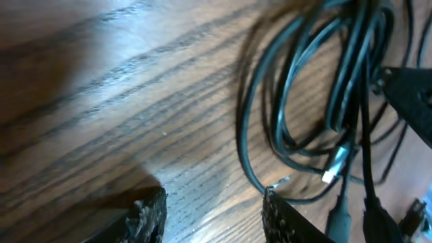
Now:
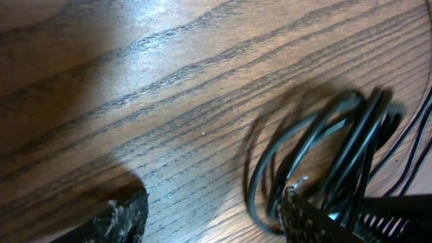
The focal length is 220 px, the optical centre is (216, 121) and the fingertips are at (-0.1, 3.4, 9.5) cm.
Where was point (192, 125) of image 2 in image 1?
[149, 125]
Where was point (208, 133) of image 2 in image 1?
[171, 133]
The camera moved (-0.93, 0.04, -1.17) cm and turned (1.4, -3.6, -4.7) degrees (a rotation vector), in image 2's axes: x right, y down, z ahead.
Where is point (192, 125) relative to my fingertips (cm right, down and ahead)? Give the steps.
Same point in image 1: (149, 125)
Lens distortion: small
Without the rotation = (149, 125) rotated by (-1.4, 3.6, 4.7) degrees = (163, 125)
Disparity in x = 163 − 192 = -29 px
Pixels from centre = 163 − 216 = -53 px
Depth = (focal length × move right − pixels from centre × move ahead) / disparity = (220 × (-0.93) − (-53) × (-1.17)) / (-29) = (-204.6 − 62.01) / (-29) = -266.61 / (-29) = 9.2 cm
Right of the camera = (x − centre x) × depth / focal length = (192 − 216) × 9.2 / 220 = -1.0 cm
Down from the camera = (y − centre y) × depth / focal length = (125 − 121) × 9.2 / 220 = 0.2 cm
Offset = (right, down, depth) − fingertips = (-1.0, 0.2, 9.2) − (-0.1, 3.4, 9.5) = (-0.9, -3.2, -0.3) cm
Would closing now pinch that exact spot? no
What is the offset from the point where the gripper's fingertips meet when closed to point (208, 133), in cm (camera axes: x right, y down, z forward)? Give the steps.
Same point in image 1: (171, 133)
Lens distortion: small
Without the rotation = (171, 133) rotated by (-1.4, 3.6, 4.7) degrees = (184, 135)
Disparity in x = 184 − 208 = -24 px
Pixels from centre = 184 − 216 = -32 px
Depth = (focal length × move right − pixels from centre × move ahead) / disparity = (220 × (-0.93) − (-32) × (-1.17)) / (-24) = (-204.6 − 37.44) / (-24) = -242.04 / (-24) = 10.1 cm
Right of the camera = (x − centre x) × depth / focal length = (208 − 216) × 10.1 / 220 = -0.4 cm
Down from the camera = (y − centre y) × depth / focal length = (133 − 121) × 10.1 / 220 = 0.6 cm
Offset = (right, down, depth) − fingertips = (-0.4, 0.6, 10.1) − (-0.1, 3.4, 9.5) = (-0.3, -2.8, 0.6) cm
Would closing now pinch that exact spot? no
